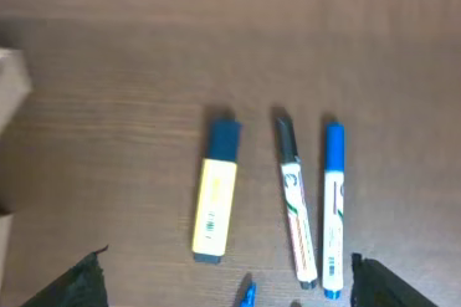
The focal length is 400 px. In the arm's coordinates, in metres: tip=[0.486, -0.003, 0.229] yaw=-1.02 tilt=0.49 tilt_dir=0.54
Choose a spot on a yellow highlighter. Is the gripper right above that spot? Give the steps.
Yellow highlighter: pixel (219, 167)
Where the gripper would land: (231, 191)
Offset right in the picture ≈ -0.010 m
Offset up in the picture ≈ 0.019 m
Picture right, in the arm's axes = (cos(yaw), sin(yaw)) = (cos(-1.02), sin(-1.02)) = (0.523, -0.852)
Picture up, in the arm's axes = (-sin(yaw), cos(yaw)) = (0.852, 0.523)
Move = offset right × picture right + offset up × picture up = -0.010 × (0.523, -0.852) + 0.019 × (0.852, 0.523) = (0.011, 0.018) m
Target = tip + move = (0.486, -0.003) + (0.011, 0.018) = (0.497, 0.015) m
Length of the move = √(0.011² + 0.018²) = 0.021 m
Lined up (within 0.02 m)? 0.021 ≥ 0.02, so no
